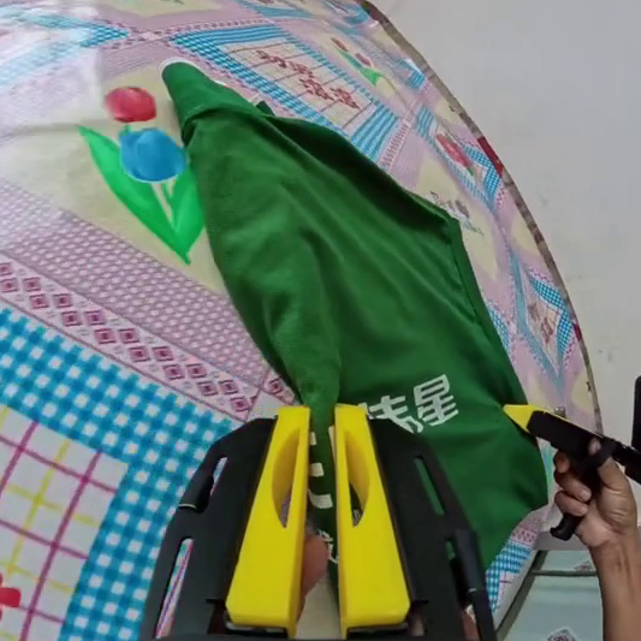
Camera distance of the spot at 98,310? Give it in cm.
The spot at 98,310 sits 15.9 cm from the camera.
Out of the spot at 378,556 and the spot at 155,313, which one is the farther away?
In this photo, of the spot at 378,556 and the spot at 155,313, the more distant one is the spot at 155,313.
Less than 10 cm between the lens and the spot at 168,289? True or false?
false
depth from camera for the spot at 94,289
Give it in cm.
The spot at 94,289 lies at roughly 16.2 cm from the camera.
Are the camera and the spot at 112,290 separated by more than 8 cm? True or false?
true
